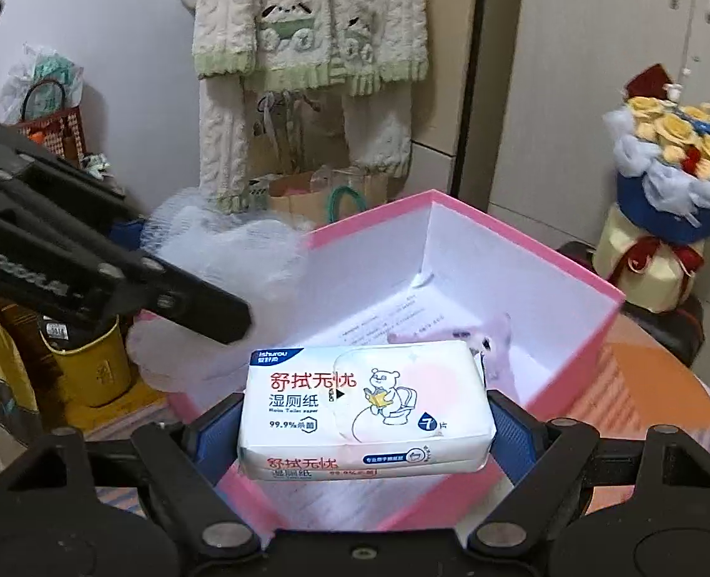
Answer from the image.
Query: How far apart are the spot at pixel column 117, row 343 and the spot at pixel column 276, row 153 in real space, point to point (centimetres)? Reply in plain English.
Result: Approximately 82.9 cm.
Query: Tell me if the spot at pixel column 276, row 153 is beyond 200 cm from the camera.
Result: No
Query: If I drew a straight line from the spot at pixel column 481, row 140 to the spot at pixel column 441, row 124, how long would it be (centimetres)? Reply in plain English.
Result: Approximately 12.3 cm.
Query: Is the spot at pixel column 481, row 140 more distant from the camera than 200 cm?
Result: No
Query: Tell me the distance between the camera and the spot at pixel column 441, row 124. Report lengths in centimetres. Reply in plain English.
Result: It's 117.3 cm away.
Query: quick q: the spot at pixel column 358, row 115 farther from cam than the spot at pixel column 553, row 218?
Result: Yes
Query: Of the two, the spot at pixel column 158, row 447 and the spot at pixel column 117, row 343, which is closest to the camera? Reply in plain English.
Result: The spot at pixel column 158, row 447, by the look of it.
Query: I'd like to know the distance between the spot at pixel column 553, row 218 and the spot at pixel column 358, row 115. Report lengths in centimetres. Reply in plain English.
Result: ~57.4 cm
